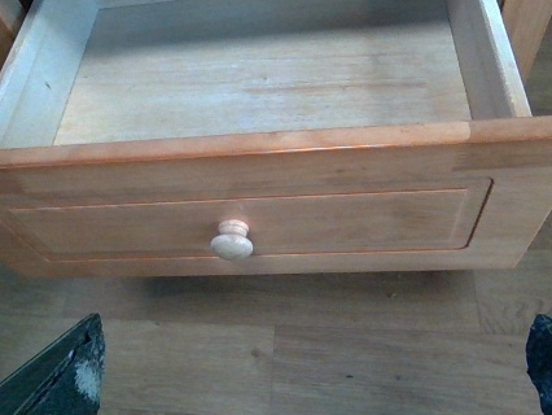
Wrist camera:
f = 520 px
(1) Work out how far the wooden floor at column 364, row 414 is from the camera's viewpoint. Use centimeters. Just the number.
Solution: 56.6
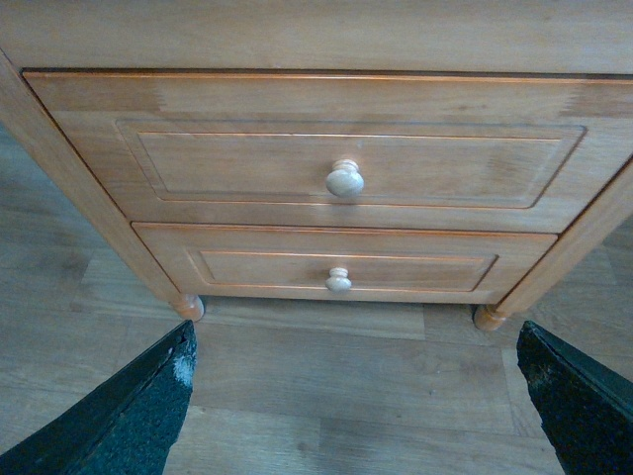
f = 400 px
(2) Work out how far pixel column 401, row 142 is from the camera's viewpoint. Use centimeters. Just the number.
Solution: 25.0
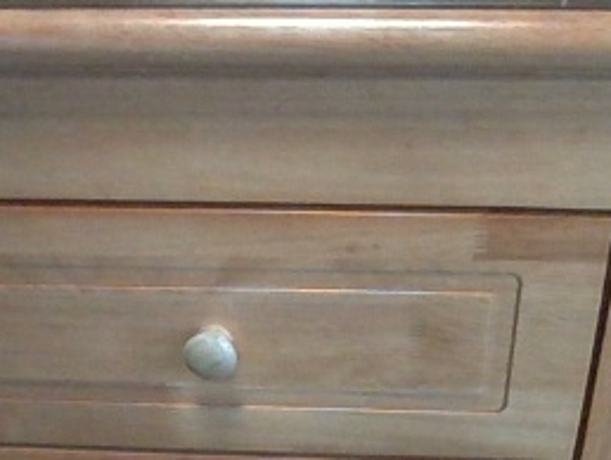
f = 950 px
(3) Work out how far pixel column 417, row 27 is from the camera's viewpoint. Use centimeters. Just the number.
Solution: 37.1
